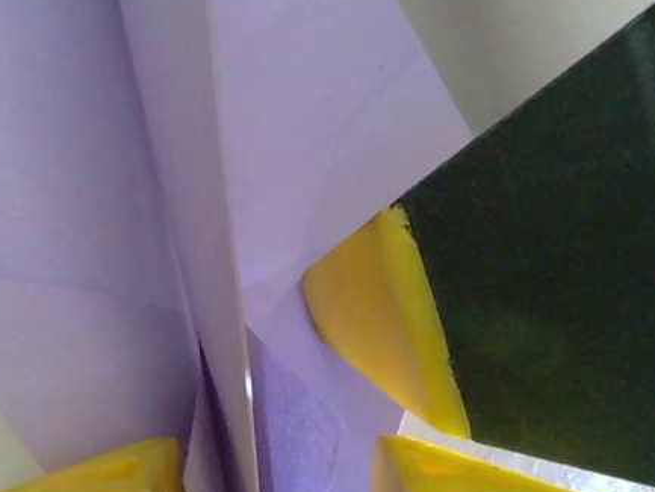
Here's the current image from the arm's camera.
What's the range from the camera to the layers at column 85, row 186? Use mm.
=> 103 mm
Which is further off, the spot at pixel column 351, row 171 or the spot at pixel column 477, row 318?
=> The spot at pixel column 351, row 171
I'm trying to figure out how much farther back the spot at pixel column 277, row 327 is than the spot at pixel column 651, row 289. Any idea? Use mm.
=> 56 mm
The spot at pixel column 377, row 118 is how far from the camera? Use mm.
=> 133 mm
